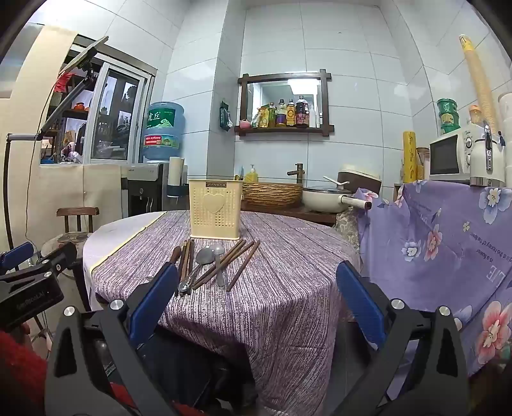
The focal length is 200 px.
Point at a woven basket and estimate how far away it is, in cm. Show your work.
Position in the image: (265, 194)
Edge pixels: (271, 207), (272, 182)
Size in pixels = √((272 - 271)² + (207 - 182)²) = 25 px
Real size ≈ 13.5 cm
Depth = focal length × real size / size in pixels = 200 × 13.5 / 25 = 108.0 cm
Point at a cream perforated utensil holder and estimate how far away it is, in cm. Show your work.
Position in the image: (216, 200)
Edge pixels: (190, 208), (240, 210)
Size in pixels = √((240 - 190)² + (210 - 208)²) = 50 px
Real size ≈ 13.0 cm
Depth = focal length × real size / size in pixels = 200 × 13.0 / 50 = 52.0 cm
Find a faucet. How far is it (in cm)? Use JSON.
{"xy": [299, 172], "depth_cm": 133.7}
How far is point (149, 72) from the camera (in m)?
1.08
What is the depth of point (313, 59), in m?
1.26
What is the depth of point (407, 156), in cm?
97.2
